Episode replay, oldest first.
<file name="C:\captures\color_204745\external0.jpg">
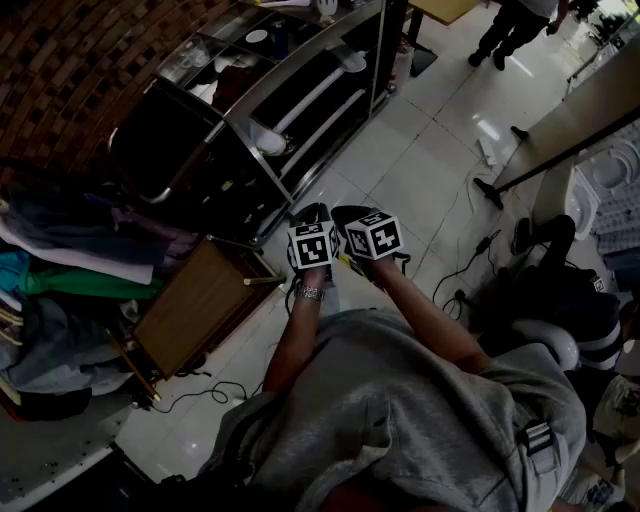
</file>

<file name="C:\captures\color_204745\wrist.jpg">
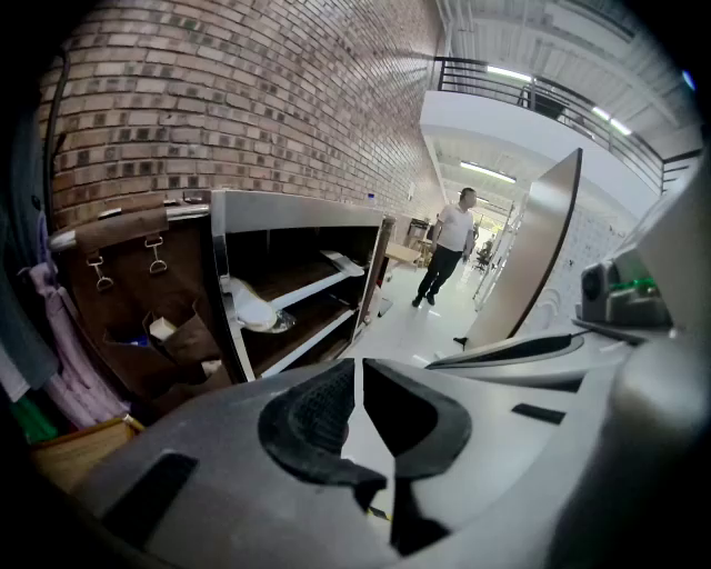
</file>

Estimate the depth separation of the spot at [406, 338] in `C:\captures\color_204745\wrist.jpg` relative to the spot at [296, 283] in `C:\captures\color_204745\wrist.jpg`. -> 3 feet.
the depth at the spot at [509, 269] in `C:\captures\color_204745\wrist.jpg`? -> 4 feet.
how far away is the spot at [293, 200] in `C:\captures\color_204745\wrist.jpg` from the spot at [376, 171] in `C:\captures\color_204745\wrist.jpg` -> 5 feet.
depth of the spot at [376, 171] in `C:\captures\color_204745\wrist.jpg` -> 5 feet.
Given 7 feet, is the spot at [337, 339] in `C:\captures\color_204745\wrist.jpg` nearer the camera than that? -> Yes.
